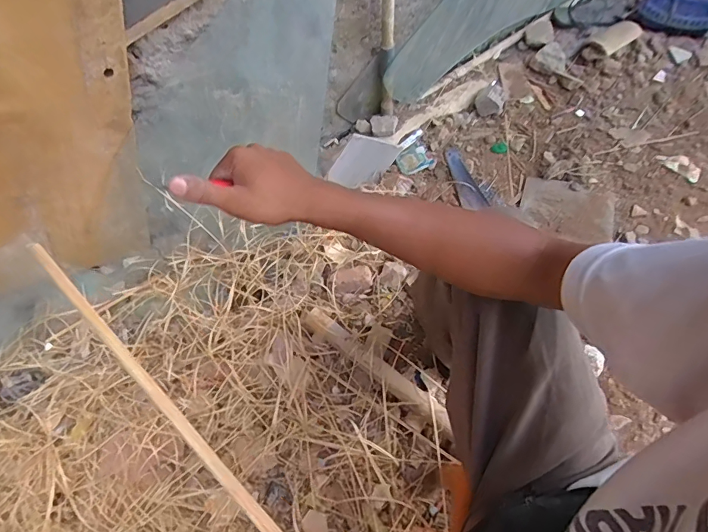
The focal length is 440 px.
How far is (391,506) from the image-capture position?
79.3 centimetres

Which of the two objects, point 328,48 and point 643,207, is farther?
point 643,207

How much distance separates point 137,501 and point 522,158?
1.164 meters

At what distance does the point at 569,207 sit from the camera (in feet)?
3.602

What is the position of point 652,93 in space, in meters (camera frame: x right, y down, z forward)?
(0.874, -0.505, 1.300)

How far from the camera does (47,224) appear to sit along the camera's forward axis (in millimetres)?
866

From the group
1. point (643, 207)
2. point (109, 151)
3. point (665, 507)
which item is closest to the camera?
point (665, 507)

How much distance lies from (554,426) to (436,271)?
22.7 cm

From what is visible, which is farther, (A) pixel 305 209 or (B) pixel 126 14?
(B) pixel 126 14

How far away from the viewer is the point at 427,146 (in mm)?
1186

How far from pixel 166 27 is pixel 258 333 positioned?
0.582 m

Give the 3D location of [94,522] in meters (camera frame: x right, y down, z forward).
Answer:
(-0.429, 0.424, 0.734)

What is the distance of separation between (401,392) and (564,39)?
1.237 meters

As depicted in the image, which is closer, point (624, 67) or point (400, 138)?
point (400, 138)

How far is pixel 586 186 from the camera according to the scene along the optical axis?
1.124 meters

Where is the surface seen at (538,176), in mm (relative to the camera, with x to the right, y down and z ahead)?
(483, -233, 1162)

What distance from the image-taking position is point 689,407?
0.300 metres

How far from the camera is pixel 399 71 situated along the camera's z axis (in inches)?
45.75

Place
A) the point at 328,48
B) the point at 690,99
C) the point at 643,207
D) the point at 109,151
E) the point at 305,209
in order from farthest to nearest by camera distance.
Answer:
the point at 690,99, the point at 643,207, the point at 328,48, the point at 109,151, the point at 305,209

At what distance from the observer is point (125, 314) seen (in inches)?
37.04

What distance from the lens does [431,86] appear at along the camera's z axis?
50.90 inches

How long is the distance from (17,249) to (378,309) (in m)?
0.691

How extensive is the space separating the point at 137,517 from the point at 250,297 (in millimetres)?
441
